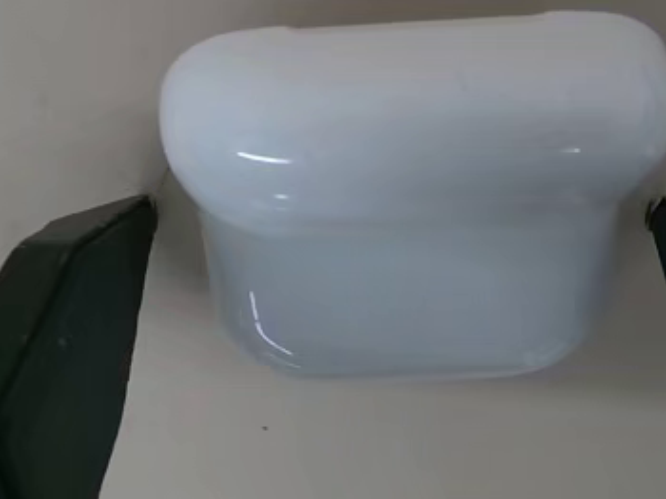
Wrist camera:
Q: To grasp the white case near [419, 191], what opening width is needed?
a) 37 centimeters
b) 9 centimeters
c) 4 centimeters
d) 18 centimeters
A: c)
